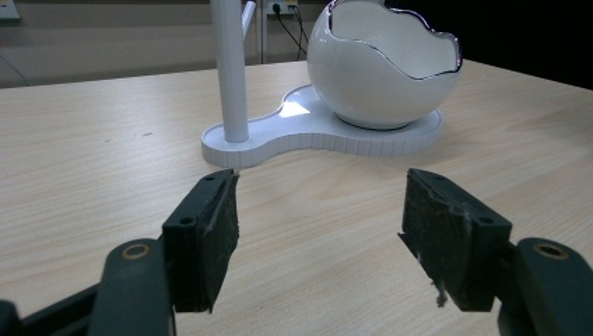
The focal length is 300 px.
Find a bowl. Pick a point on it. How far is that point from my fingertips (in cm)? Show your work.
Where the fingertips would meet: at (324, 185), depth: about 11.2 cm
Bowl: at (383, 63), depth: about 21.7 cm
Ahead = object depth - fingertip depth = 21.7 - 11.2 = 10.5 cm
Right of the fingertips: about 5.3 cm
Down from the fingertips: about -8.1 cm
Distance = sqrt(ahead^2 + right^2 + down^2) = sqrt(10.5^2 + 5.3^2 + (-8.1)^2) = 14.3 cm
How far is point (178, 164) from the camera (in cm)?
23.7
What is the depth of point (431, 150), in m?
0.274
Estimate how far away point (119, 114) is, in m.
0.316
